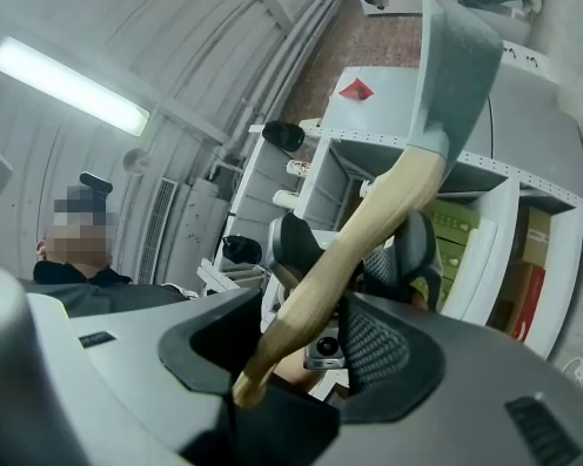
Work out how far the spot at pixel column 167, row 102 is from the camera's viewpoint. 116 cm
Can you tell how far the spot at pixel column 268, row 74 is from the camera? 168 cm
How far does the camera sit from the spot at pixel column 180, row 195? 156 cm
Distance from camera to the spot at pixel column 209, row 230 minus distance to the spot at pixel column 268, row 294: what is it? 97 cm
